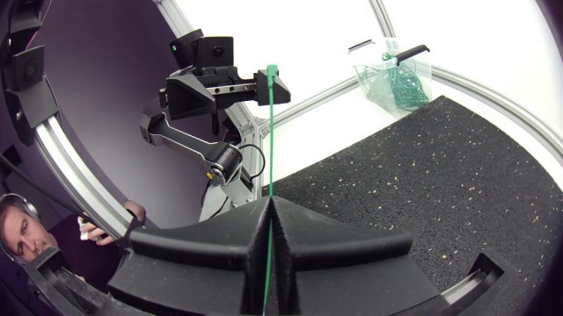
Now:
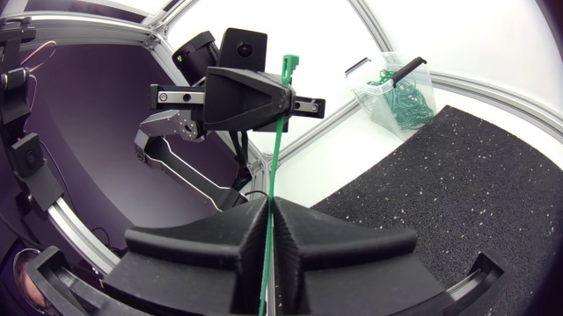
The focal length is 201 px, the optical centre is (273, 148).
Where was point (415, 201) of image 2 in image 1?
[408, 171]
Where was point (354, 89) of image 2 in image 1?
[355, 66]
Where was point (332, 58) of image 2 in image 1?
[337, 35]
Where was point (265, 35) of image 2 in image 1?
moved
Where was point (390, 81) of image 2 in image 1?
[394, 59]
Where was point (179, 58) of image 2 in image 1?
moved
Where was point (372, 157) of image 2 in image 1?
[366, 130]
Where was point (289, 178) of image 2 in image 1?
[281, 141]
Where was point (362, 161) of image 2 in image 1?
[356, 133]
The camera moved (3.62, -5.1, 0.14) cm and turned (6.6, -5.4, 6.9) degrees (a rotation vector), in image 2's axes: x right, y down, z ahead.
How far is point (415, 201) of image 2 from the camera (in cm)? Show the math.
In image 1: (408, 171)
Lens distortion: too large to triangulate
Estimated depth: about 28.8 cm
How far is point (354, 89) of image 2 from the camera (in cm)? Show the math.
In image 1: (355, 66)
Lens distortion: too large to triangulate
Estimated depth: about 56.6 cm
